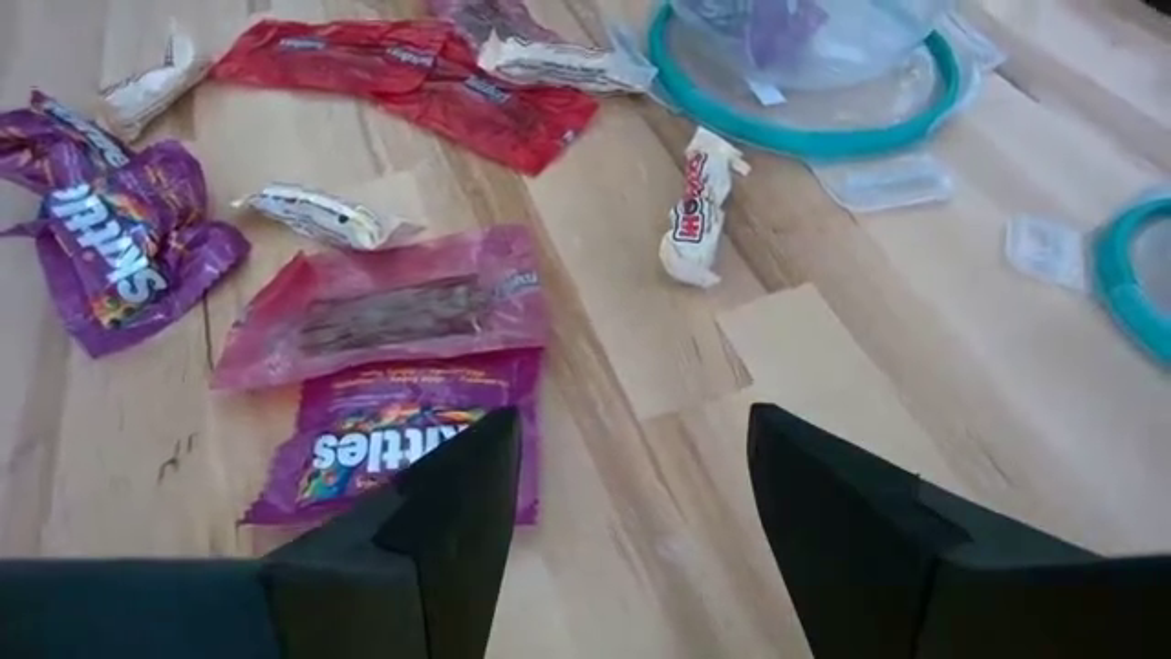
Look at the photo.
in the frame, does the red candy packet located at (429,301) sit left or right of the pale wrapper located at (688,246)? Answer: left
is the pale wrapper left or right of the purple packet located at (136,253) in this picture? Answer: right
